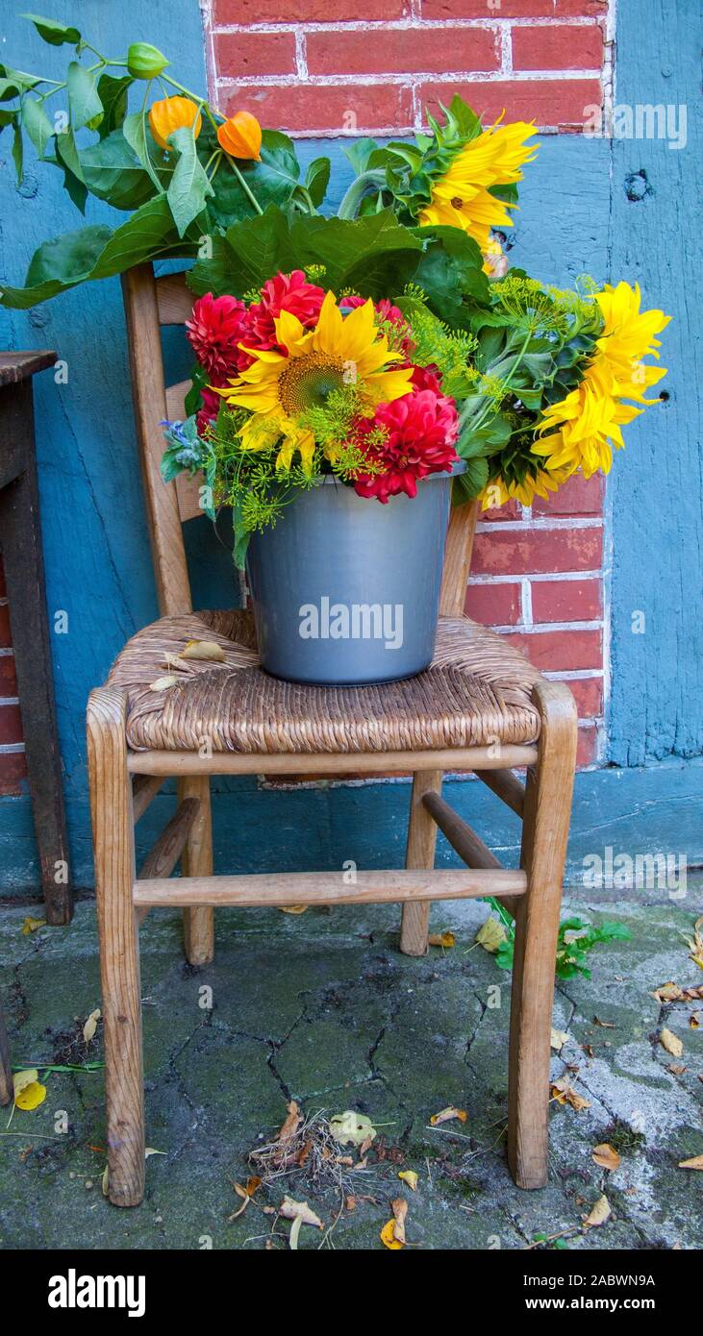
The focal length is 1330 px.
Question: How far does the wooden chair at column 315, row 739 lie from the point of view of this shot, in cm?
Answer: Around 115.2 cm.

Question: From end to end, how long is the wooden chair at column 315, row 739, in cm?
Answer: Around 90.0 cm.

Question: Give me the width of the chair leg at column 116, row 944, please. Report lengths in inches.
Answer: Around 1.3 in.

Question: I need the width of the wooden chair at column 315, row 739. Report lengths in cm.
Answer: Around 43.9 cm.

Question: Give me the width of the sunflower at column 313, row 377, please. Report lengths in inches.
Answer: Around 5.7 in.

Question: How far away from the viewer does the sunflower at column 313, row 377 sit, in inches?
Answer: Around 43.8 in.

